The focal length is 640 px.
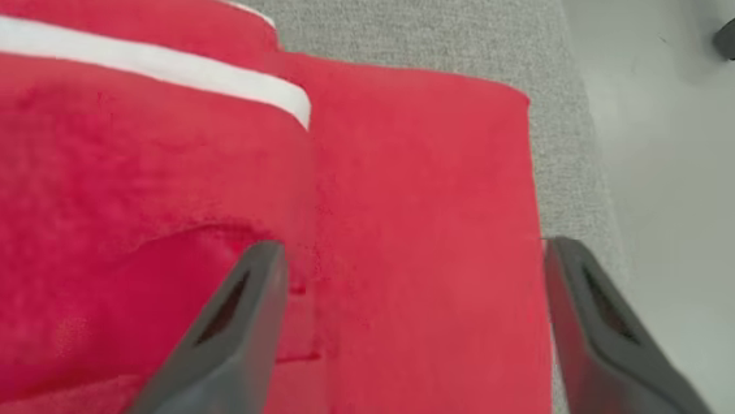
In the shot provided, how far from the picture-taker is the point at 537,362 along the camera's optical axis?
0.20 metres

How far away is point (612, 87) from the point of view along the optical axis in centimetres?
73.1

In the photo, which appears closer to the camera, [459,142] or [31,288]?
[31,288]

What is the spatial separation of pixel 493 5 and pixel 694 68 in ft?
2.12

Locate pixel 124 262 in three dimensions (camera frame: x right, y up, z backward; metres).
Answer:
(-0.054, -0.012, -0.143)

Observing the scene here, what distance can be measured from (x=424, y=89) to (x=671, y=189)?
600 millimetres

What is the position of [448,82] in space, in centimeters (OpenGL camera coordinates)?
(2.6, 4.0, -20.5)

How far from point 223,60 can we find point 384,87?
51 millimetres

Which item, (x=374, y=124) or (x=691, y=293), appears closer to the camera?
(x=374, y=124)

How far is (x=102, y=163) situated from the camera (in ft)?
0.47

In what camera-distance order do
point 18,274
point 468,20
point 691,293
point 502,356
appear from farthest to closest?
point 691,293 > point 468,20 > point 502,356 > point 18,274

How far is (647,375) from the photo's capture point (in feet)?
0.27

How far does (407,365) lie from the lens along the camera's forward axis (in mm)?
174

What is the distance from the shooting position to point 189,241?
14.7cm

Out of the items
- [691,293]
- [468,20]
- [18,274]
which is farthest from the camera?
[691,293]

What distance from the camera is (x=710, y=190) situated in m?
0.72

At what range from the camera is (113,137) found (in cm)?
14.6

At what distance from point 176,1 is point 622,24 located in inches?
28.27

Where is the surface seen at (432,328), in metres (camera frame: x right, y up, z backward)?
(0.018, -0.034, -0.180)

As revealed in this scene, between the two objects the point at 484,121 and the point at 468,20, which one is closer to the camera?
the point at 484,121

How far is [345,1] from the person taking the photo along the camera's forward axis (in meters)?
0.22

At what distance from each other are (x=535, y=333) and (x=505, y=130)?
0.217 ft
